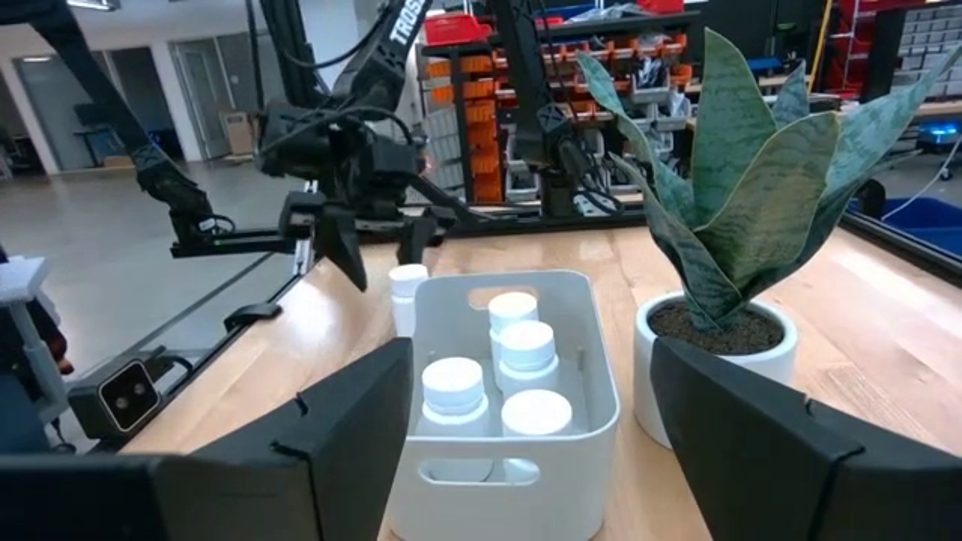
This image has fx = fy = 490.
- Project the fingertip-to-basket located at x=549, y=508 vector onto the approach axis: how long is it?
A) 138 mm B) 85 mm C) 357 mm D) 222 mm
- B
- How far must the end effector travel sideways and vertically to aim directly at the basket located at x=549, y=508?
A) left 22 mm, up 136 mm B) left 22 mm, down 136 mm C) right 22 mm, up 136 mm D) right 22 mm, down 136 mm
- D
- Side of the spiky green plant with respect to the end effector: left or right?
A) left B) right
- B
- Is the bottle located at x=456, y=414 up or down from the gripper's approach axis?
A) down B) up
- A
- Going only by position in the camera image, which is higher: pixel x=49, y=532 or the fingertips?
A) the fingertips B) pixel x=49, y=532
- A
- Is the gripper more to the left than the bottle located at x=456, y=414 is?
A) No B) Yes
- A
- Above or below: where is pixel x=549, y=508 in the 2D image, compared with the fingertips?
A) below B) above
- A
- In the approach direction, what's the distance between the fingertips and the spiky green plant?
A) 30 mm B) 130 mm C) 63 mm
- B
